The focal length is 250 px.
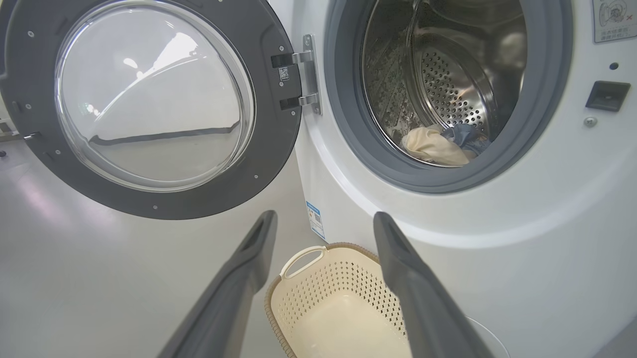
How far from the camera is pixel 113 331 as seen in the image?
0.569 meters

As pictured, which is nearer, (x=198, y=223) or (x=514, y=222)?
(x=514, y=222)

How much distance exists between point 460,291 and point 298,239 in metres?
0.510

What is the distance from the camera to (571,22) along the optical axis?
0.180m

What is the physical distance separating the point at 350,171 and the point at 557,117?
332mm

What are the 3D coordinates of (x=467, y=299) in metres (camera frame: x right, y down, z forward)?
(0.232, 0.156, 0.365)

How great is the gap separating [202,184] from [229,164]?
66 mm

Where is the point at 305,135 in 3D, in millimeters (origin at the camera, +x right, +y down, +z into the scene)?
(-23, -142, 560)

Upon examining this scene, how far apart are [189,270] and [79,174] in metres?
0.402

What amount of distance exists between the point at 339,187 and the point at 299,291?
0.790 ft

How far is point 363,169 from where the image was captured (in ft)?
1.555

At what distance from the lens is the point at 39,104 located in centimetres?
36.1

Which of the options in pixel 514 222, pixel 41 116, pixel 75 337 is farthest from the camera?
pixel 75 337

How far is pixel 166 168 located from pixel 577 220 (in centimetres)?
56.2

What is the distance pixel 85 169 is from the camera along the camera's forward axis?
0.416 metres

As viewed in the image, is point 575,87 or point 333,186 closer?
point 575,87

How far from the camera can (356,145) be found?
1.530 ft

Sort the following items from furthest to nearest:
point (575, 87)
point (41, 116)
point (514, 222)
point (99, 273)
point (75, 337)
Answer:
point (99, 273) → point (75, 337) → point (41, 116) → point (514, 222) → point (575, 87)

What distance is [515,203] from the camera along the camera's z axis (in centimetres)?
27.1

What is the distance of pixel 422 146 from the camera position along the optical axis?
0.436 metres

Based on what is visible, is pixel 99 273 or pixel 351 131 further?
pixel 99 273

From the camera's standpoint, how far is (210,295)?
0.218 feet

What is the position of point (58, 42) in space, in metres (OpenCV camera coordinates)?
(-0.367, -0.224, 0.331)
